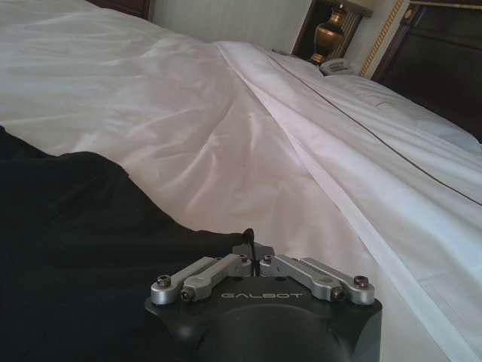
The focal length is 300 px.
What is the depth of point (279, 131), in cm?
66.3
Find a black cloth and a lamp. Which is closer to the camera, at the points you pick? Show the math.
Black cloth: pixel (87, 243), depth ≈ 24.7 cm
Lamp: pixel (328, 33), depth ≈ 205.5 cm
Depths: 24.7 < 205.5
Closer to the camera: black cloth
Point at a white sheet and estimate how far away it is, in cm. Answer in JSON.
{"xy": [231, 154], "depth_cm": 48.7}
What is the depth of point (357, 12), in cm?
208.0
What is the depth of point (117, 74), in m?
0.61
